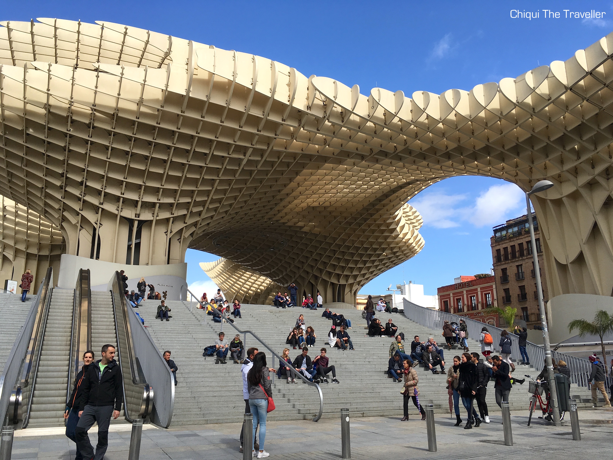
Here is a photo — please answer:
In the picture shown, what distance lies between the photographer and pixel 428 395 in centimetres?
1448

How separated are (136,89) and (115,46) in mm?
6331

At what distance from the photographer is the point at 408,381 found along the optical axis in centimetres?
1180

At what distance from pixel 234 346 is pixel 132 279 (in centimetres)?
1827

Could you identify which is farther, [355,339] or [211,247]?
[211,247]

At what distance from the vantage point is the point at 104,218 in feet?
102

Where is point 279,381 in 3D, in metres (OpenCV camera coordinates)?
(-0.74, 4.15, 13.70)

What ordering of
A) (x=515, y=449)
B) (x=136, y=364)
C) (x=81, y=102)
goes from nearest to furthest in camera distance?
(x=515, y=449) < (x=136, y=364) < (x=81, y=102)

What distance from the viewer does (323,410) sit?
12445 mm

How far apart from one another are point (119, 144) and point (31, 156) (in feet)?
15.6

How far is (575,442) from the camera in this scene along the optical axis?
8.50 meters

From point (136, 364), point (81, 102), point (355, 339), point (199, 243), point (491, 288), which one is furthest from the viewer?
point (491, 288)

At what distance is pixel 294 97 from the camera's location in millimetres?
24266

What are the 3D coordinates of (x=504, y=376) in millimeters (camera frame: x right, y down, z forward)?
(4281, 3167, 10844)

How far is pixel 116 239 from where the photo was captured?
103 ft

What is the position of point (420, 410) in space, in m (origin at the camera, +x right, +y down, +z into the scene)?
(2.68, 4.25, 11.80)

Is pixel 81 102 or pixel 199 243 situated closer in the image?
pixel 81 102

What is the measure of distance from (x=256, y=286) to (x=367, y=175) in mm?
40993

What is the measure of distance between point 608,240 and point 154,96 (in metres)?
24.3

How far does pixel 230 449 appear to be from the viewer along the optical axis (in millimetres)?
7871

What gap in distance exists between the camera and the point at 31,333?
1226 cm

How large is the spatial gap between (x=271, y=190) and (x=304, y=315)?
12380mm
